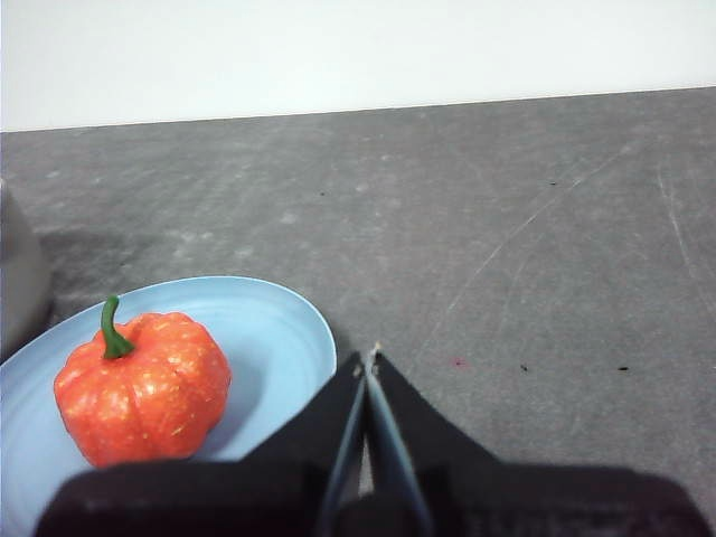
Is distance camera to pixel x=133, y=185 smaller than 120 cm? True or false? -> true
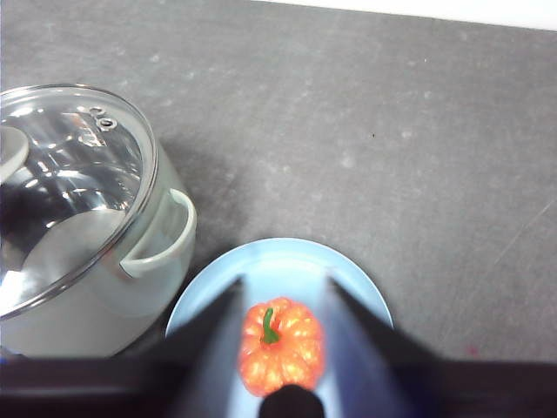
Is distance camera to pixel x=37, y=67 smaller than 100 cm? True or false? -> true
